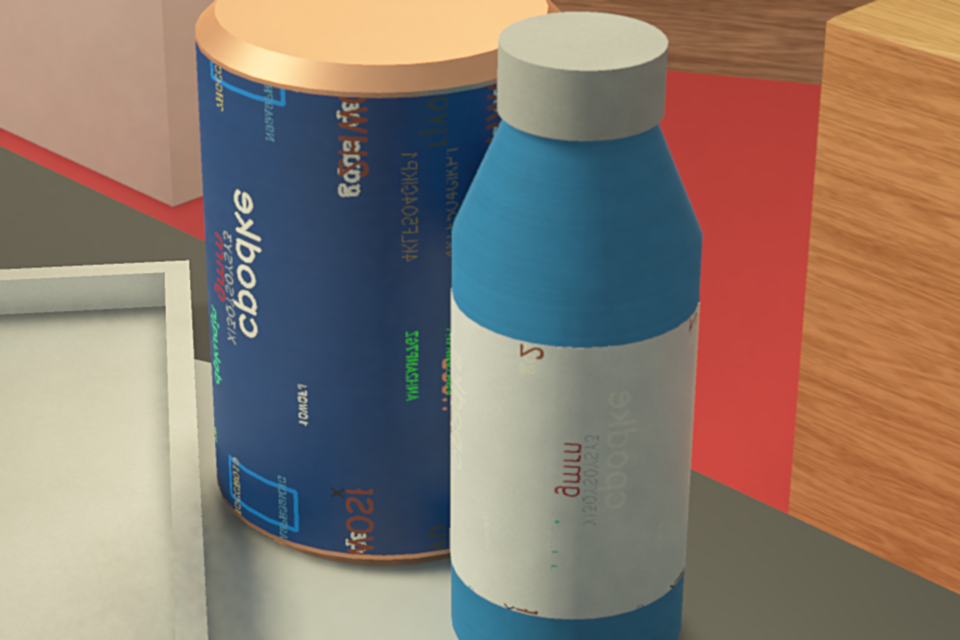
Between the bottle @ (574, 345) and the point at (954, 476), the one more in the foreground is the bottle @ (574, 345).
The can @ (340, 258) appears at a camera distance of 454 millimeters.
The Euclidean distance from the point at (481, 20) to the can @ (340, 258) measures 55 millimeters.
The camera depth at the point at (275, 20) is 461 millimeters.
The distance between the camera and the point at (42, 298) comes out to 583 millimeters.
The point at (199, 289) lies at roughly 605 millimeters from the camera.
